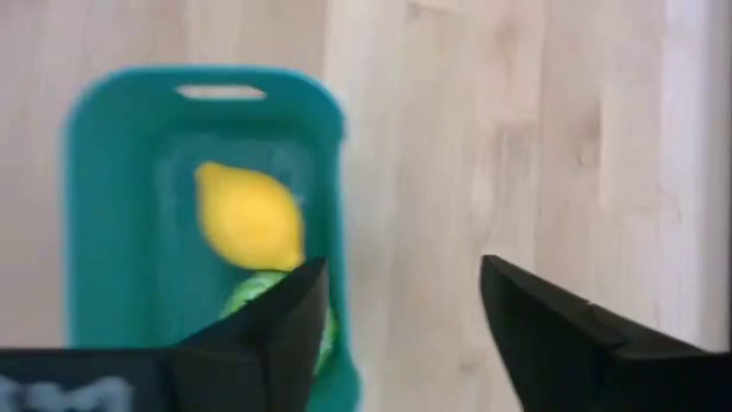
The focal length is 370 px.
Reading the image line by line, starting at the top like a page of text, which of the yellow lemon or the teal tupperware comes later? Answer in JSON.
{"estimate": "the teal tupperware"}
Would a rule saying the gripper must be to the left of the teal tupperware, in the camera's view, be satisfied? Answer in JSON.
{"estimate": "no"}
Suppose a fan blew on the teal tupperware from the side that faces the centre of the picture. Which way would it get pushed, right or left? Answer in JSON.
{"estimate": "left"}
